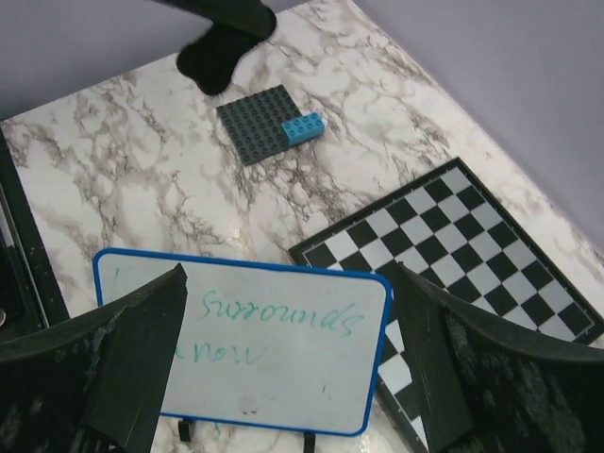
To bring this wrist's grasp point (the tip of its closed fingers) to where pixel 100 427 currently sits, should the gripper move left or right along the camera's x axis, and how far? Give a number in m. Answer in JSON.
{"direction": "left", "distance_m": 0.043}

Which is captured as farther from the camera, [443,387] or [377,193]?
[377,193]

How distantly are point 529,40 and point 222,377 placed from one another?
595mm

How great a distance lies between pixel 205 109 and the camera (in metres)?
0.65

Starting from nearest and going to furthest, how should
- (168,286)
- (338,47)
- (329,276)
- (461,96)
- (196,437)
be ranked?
(168,286) < (329,276) < (196,437) < (461,96) < (338,47)

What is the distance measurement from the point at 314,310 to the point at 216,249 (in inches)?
8.89

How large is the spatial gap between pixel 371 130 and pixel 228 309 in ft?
1.34

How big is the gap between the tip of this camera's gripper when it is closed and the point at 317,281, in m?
0.21

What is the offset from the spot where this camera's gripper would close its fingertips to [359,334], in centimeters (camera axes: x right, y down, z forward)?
(6.2, 8.9, 22.9)

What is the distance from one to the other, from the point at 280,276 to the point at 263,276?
1.7 centimetres

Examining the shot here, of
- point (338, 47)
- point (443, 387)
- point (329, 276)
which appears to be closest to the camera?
point (443, 387)

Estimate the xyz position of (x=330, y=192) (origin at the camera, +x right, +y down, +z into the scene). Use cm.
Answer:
(4.1, -5.6, 58.6)

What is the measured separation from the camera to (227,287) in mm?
368

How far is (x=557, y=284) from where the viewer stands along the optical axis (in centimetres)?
51.3

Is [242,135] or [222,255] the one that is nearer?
[222,255]

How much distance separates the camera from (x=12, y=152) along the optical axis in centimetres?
60.2

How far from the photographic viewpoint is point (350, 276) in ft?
1.17

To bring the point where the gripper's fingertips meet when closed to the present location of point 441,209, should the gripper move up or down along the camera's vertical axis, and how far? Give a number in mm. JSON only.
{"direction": "up", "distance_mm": 47}

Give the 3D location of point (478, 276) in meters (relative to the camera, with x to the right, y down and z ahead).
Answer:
(0.242, 0.068, 0.513)

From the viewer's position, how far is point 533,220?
22.68 inches

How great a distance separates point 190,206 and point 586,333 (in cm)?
58.3

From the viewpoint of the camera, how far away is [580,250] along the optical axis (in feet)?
1.83

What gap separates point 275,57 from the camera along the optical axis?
702mm

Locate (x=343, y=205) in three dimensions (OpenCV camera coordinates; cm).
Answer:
(6.1, -3.6, 57.7)

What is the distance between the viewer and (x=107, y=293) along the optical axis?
381mm

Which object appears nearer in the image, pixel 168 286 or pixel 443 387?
pixel 443 387

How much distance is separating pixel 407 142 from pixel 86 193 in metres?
0.53
